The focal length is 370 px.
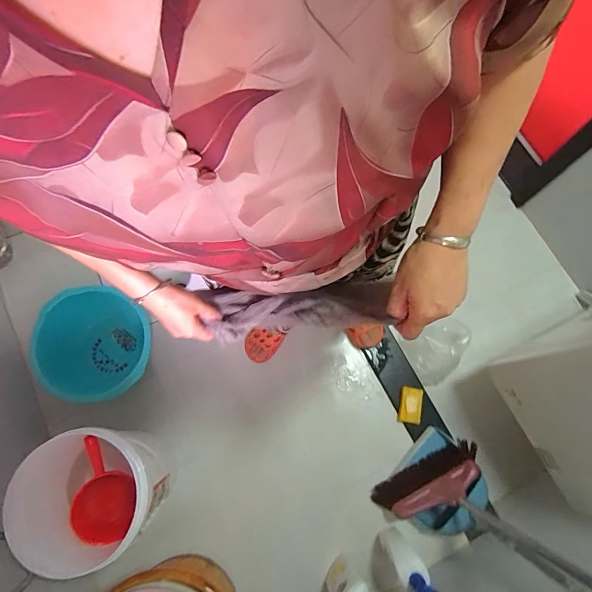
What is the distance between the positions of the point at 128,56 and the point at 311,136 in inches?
3.41

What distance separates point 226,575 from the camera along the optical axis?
100.3cm

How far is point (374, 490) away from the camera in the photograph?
3.601ft

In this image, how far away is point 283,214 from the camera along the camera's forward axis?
0.740 feet

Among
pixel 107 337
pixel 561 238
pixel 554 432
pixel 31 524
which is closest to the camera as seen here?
pixel 31 524

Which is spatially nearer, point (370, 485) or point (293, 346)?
point (370, 485)

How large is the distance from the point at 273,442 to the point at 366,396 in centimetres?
32.9

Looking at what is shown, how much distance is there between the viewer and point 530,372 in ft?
3.696

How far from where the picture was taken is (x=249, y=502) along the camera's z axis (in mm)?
1083

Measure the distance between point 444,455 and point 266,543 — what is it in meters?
0.582

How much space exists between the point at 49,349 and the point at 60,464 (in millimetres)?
327

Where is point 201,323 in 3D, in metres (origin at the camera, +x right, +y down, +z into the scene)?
(-0.142, 0.042, 0.554)

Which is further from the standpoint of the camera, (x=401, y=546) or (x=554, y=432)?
(x=554, y=432)

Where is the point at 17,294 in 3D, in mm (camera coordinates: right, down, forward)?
(-983, -2, 1302)

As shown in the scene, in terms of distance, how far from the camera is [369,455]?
3.712 feet

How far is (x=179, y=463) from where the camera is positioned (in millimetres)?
1088

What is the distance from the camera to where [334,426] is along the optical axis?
1165 millimetres

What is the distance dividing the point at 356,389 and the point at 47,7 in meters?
1.170

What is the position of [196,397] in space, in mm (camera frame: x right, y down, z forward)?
(-319, 327, 1172)

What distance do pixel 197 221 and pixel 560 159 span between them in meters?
1.606

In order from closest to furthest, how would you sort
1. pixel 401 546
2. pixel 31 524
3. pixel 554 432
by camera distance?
pixel 31 524, pixel 401 546, pixel 554 432

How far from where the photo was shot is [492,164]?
34.5cm
